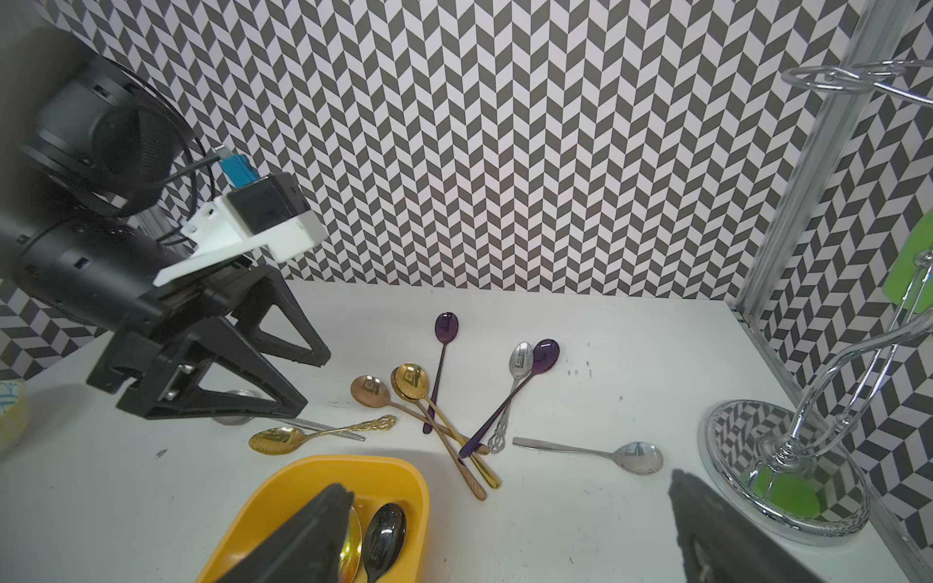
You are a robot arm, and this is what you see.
- Imagine someone sliding the silver spoon at (639, 458) over to the gold spoon at (273, 442). Right or left, in the image?
= left
- So in this frame, is the gripper off to the right or the left of the dark purple spoon at (545, 353)?
= left
- In the image, going from the gold spoon at (273, 442) to the dark purple spoon at (545, 353), is the direction up or down?
= up
- Image-space vertical direction needed to move the silver spoon at (639, 458) onto the dark purple spoon at (545, 353): up or down?
= up
- If we drive the gripper forward 50 centimetres, do the fingertips stop short of the point where they'd be even with the dark purple spoon at (545, 353)? (yes/no)
= No.
